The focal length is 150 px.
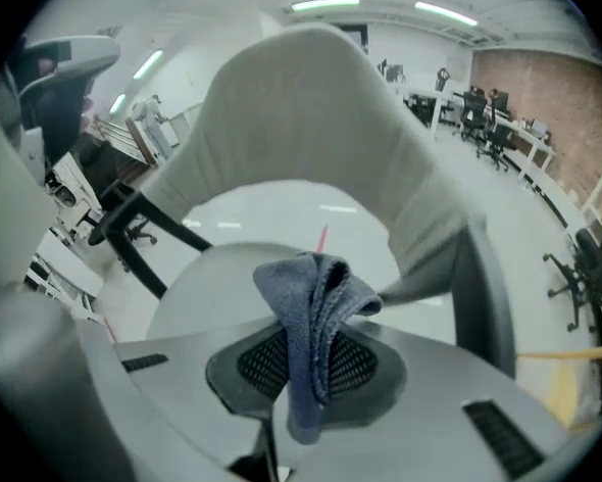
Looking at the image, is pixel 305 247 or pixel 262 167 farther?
pixel 305 247

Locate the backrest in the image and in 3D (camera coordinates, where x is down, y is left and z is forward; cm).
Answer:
(315, 115), at (-18.7, -1.9, 18.9)

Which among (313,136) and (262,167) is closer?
(313,136)

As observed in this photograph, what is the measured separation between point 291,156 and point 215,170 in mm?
173

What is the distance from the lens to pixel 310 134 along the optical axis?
0.703 feet

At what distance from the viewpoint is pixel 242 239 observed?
100.2 centimetres

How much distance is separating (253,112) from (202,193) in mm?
211

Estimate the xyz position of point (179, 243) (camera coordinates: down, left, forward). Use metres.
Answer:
(0.025, 1.014, 1.104)

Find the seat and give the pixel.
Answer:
[218,278]

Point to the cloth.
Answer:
(311,319)

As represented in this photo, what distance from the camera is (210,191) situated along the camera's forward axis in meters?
0.328

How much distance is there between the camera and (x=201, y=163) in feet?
0.910

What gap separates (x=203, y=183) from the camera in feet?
1.006

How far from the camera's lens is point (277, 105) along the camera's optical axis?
0.200 meters

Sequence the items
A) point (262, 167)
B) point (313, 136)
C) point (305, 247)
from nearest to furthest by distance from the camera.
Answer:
point (313, 136) → point (262, 167) → point (305, 247)

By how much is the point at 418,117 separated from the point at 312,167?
2.704 metres

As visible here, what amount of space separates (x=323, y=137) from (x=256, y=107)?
132 millimetres

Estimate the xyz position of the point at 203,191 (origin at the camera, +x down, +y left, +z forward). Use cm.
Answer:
(-11.4, 22.8, 31.8)

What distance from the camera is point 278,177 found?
0.305 metres

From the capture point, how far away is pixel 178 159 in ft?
0.814
